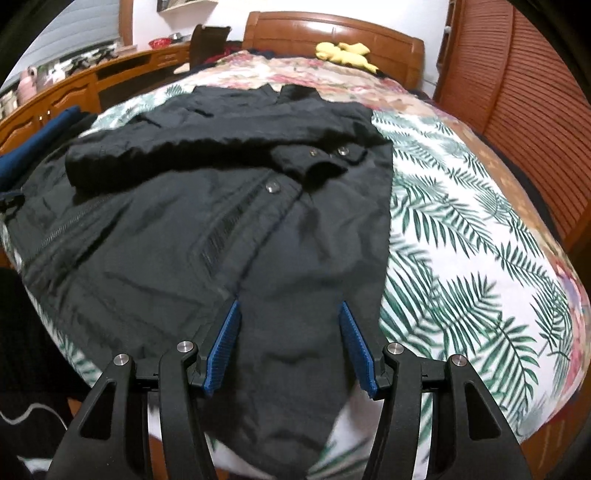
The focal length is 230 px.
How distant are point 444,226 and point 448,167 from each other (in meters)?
0.20

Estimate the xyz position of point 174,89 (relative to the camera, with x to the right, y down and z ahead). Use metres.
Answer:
(-0.384, -0.525, 0.562)

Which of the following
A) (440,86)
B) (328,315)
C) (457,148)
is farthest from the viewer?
(440,86)

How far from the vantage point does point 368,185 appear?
9.03 inches

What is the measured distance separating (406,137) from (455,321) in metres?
0.42

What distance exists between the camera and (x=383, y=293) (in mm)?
147

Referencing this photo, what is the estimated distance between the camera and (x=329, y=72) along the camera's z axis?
1.09 m

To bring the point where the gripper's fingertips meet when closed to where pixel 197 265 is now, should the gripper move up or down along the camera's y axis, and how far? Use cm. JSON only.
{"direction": "up", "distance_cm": 2.4}

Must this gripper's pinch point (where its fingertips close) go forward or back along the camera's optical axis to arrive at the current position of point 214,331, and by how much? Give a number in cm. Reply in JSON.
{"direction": "back", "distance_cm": 4.3}

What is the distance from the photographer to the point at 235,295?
0.13 meters

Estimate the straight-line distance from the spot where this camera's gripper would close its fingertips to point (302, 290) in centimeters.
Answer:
1.3

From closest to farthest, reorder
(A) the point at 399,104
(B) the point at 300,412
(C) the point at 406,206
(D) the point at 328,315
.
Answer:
(B) the point at 300,412 → (D) the point at 328,315 → (C) the point at 406,206 → (A) the point at 399,104

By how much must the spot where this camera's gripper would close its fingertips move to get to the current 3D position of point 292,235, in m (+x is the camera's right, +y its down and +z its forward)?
(0.002, -0.044, 0.038)

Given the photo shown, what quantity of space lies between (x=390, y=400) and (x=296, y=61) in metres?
1.70

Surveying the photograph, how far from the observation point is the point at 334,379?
0.10m

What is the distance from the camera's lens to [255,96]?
48.6 centimetres

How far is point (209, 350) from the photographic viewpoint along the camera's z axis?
7.4cm

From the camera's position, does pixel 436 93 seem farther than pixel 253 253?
Yes

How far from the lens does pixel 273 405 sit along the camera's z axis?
0.305 ft

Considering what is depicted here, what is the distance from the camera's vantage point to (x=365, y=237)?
166 mm

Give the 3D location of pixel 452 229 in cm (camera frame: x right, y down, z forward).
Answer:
(18.9, -1.8, 21.2)

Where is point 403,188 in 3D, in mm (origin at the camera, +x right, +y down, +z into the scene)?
(152, -74, 266)

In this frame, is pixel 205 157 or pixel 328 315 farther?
pixel 205 157

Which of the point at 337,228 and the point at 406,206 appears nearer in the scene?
the point at 337,228

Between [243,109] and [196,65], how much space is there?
45.31 inches

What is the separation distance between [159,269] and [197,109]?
1.290ft

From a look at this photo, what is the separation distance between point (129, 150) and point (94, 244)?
9.9cm
